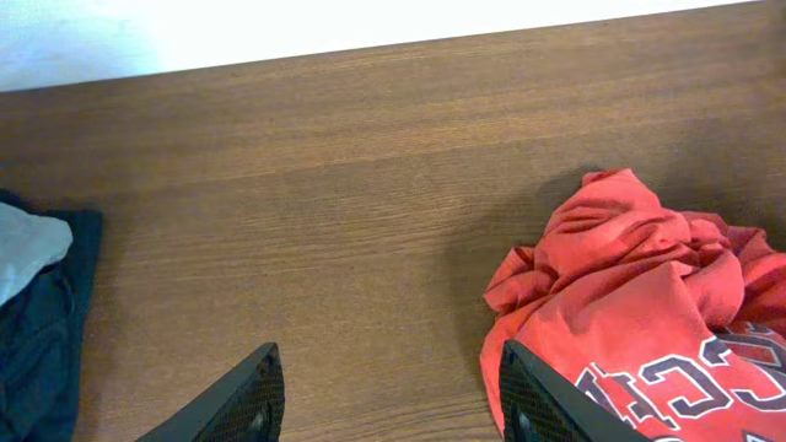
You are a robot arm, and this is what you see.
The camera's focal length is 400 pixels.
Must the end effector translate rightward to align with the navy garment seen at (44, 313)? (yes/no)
no
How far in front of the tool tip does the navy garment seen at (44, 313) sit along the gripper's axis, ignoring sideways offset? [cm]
18.6
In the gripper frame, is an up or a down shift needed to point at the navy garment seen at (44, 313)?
down
